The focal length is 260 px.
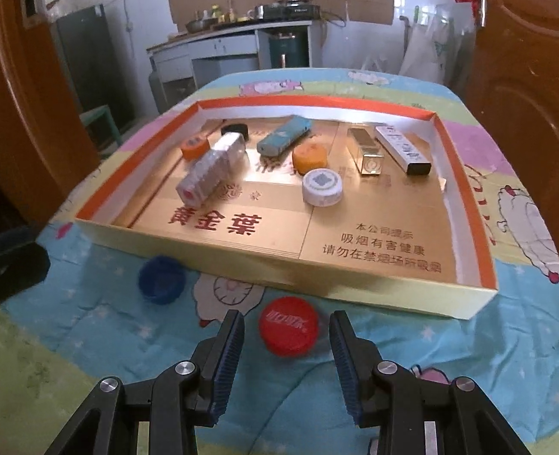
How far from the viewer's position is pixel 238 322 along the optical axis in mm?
107

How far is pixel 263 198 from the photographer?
0.201 m

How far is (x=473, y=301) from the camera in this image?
10.4 cm

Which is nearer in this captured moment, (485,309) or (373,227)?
(485,309)

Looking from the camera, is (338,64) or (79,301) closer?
(79,301)

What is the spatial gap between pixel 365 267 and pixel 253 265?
2.62 inches

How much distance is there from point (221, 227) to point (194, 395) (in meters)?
0.132

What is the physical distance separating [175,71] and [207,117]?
1.742 meters

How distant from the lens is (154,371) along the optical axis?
12.0cm

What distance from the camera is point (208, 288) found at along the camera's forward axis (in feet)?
0.506

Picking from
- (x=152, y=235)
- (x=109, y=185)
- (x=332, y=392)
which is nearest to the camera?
(x=332, y=392)

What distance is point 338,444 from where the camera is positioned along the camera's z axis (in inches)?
3.42

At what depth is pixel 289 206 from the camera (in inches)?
7.56

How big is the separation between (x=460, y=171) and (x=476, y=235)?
66 millimetres

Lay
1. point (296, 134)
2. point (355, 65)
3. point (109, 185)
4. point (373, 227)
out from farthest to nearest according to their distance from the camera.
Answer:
point (355, 65) > point (296, 134) > point (109, 185) > point (373, 227)

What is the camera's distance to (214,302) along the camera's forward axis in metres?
0.147

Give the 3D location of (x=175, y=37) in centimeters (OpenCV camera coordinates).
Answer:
(-75.2, -138.2, 144.6)

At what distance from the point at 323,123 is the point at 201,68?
5.944ft

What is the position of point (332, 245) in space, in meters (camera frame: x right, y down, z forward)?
(0.034, 0.011, 0.165)

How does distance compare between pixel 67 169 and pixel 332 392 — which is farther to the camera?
pixel 67 169

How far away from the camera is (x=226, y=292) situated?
0.150 metres

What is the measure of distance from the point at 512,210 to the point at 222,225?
0.838ft

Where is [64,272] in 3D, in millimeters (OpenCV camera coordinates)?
(-193, 35, 177)
